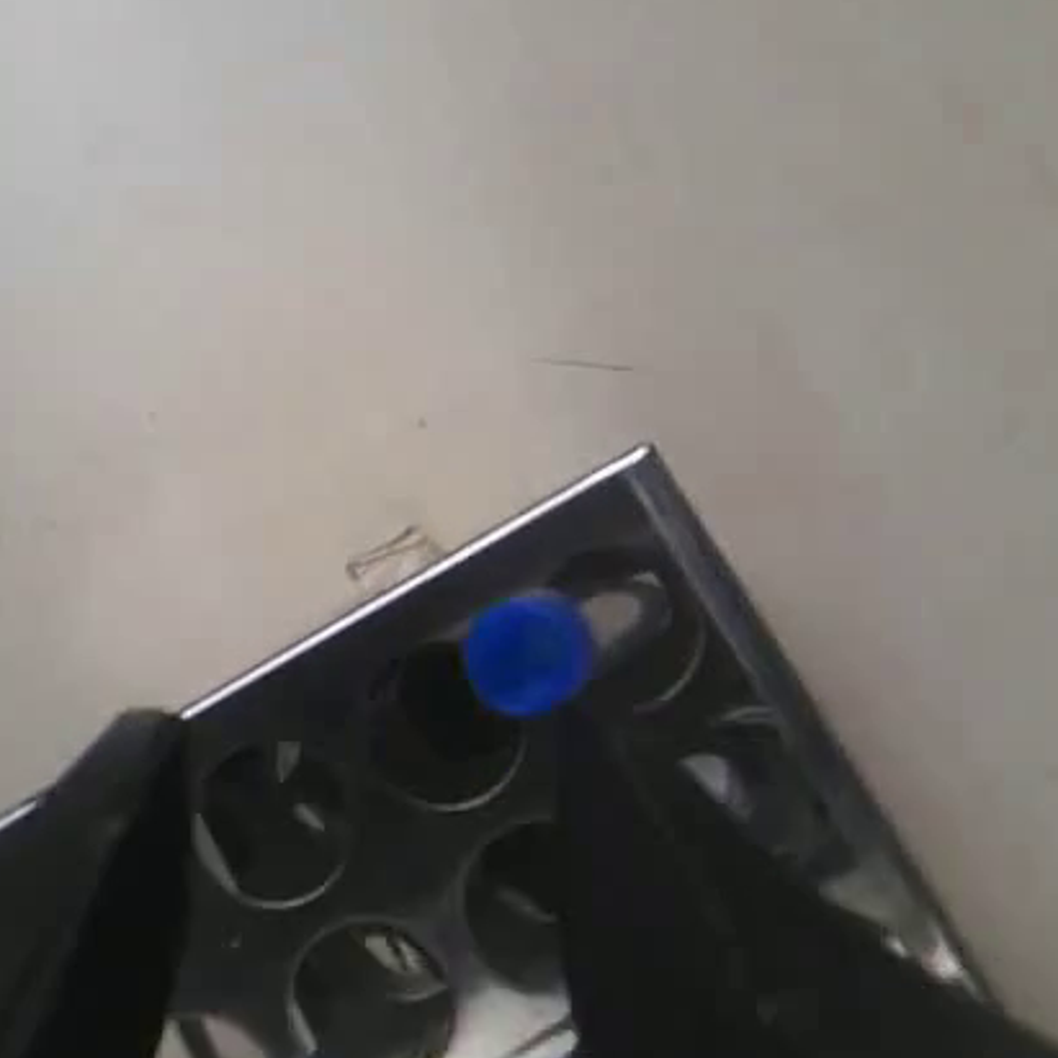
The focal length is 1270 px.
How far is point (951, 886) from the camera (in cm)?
23.3
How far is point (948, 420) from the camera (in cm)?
23.9
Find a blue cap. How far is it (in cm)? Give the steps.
Position in the image: (531, 649)
Edges: (471, 683), (586, 625)
Span in the image = sqrt((586 - 471)**2 + (683 - 625)**2) = 129 px
Physical span ~ 1.3 cm
Depth = focal length * physical span / span in the image = 1270 * 1.3 / 129 = 12.8 cm
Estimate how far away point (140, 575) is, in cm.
25.8
